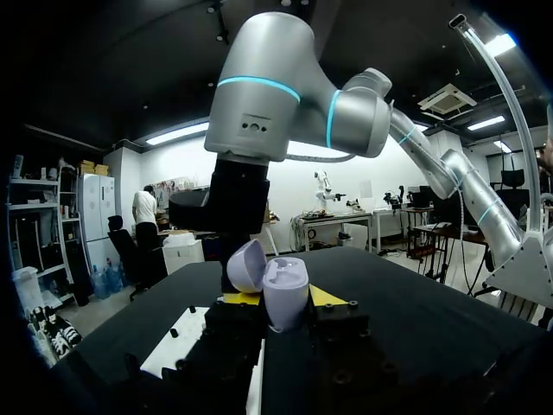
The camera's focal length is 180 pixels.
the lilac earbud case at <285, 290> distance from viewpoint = 0.094 m
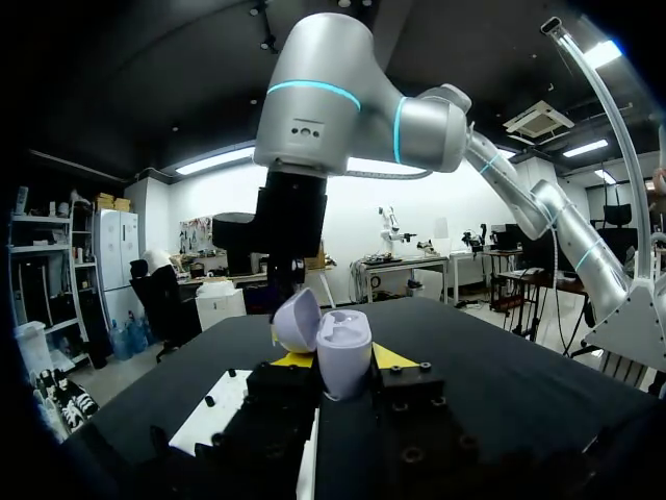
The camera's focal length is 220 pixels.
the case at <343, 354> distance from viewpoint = 0.093 m
